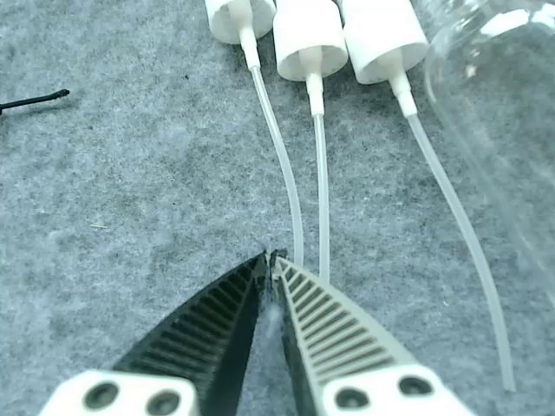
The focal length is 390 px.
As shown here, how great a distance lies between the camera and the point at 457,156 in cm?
12.8

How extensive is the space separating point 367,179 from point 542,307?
0.217ft

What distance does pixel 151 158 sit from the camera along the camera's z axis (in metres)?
0.148

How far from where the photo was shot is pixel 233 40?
0.141 m

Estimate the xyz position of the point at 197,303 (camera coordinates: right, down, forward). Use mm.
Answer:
(-21, 26, 104)

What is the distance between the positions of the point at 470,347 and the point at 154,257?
11.1 centimetres

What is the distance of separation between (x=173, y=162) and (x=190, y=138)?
0.037ft

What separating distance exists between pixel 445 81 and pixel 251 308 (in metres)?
0.096

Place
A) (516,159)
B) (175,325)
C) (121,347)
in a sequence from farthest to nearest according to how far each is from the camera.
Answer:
(121,347) > (516,159) > (175,325)

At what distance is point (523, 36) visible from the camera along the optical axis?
126mm

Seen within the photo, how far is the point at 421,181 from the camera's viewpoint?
13.0 centimetres

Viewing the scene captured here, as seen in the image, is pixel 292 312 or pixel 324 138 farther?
pixel 324 138

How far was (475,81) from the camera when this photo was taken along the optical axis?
0.420 feet

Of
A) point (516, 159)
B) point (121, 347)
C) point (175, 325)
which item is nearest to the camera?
point (175, 325)

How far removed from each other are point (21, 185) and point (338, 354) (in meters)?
0.143

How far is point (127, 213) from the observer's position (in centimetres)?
14.8

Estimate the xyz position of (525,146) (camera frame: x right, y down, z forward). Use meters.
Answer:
(0.079, -0.019, 0.124)

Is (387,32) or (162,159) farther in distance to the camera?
(162,159)

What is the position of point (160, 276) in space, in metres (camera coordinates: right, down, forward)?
(-0.043, 0.025, 0.144)

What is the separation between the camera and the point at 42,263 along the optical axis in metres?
0.154

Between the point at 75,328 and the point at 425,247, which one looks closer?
the point at 425,247

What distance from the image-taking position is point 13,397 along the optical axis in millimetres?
153

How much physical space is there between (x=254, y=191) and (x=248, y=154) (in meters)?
0.014
